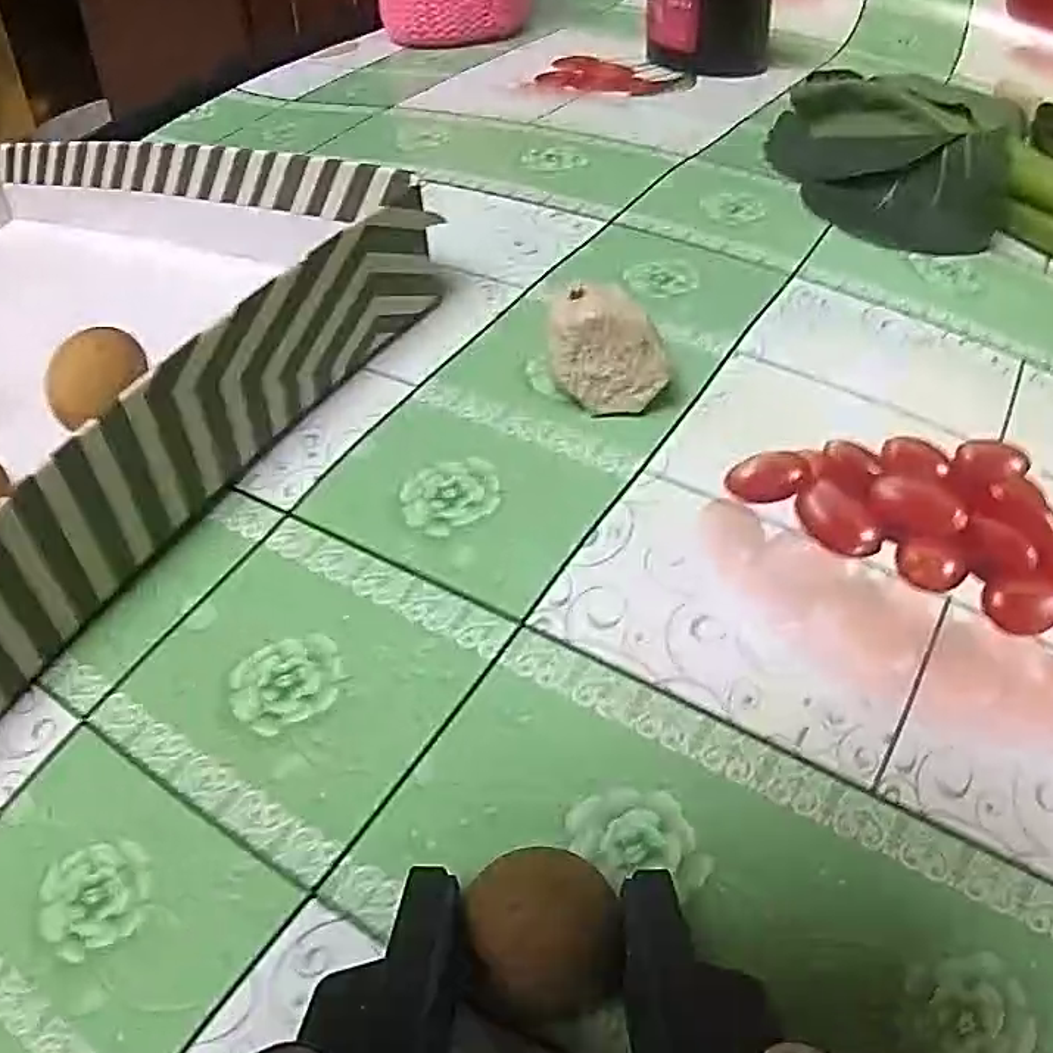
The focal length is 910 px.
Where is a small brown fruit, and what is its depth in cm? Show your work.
Location: (545, 922)
Opposite edges: (528, 847), (562, 1017)
Span in pixels = sqrt((562 - 528)^2 + (1017 - 847)^2) = 173 px
Physical span: about 2.3 cm
Depth = focal length * physical span / span in pixels = 910 * 2.3 / 173 = 12.1 cm
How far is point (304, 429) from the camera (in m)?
0.20
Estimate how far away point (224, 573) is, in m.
0.17
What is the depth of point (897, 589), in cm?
16.3
